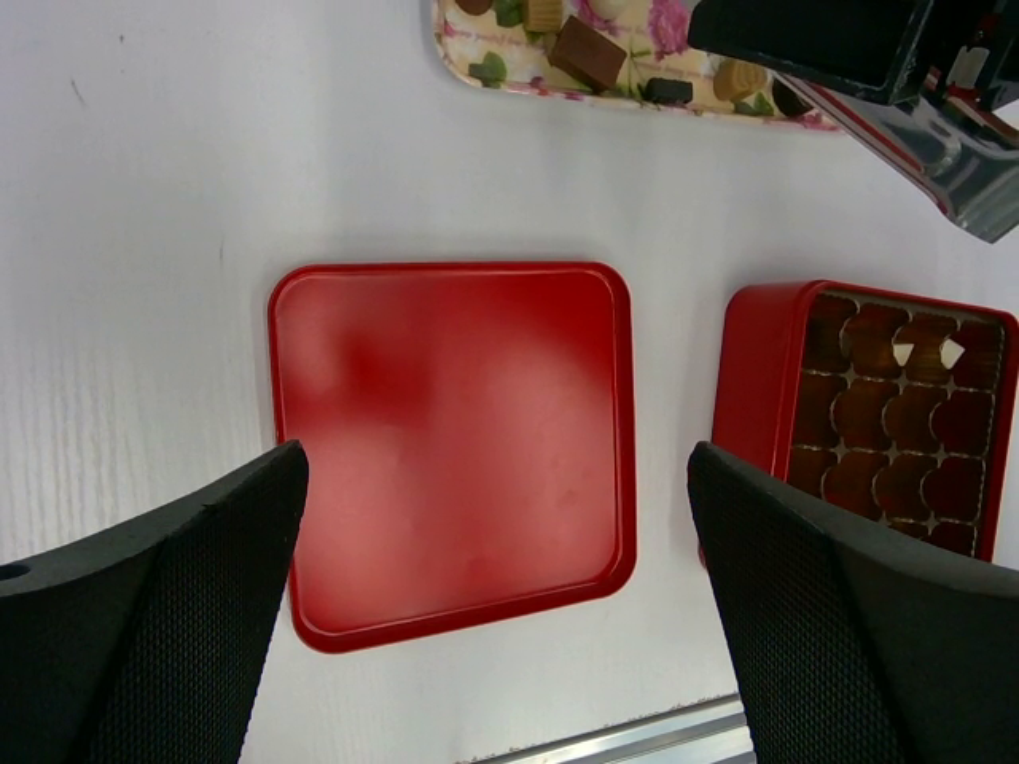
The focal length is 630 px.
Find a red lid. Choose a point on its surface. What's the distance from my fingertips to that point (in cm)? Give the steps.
Where the fingertips would meet: pixel (496, 462), depth ≈ 14.9 cm
Red lid: pixel (454, 398), depth ≈ 31.9 cm
Forward = object depth − fingertip depth = 31.9 − 14.9 = 17.0 cm
Right of the fingertips ≈ -2.5 cm
Down from the fingertips ≈ -1.2 cm
Distance = √(forward² + right² + down²) = √(17.0² + (-2.5)² + (-1.2)²) = 17.2 cm
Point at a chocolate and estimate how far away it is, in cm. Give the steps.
Pixel: (589, 56)
Opposite edges: (558, 37), (618, 73)
Apparent size = √((618 − 558)² + (73 − 37)²) = 70 px
Physical size ≈ 3.5 cm
Depth = focal length × physical size / apparent size = 630 × 3.5 / 70 = 31.5 cm
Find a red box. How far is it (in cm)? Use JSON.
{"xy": [886, 438], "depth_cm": 36.9}
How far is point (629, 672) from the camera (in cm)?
37.4
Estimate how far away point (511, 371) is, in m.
0.328
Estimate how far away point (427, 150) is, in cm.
30.4
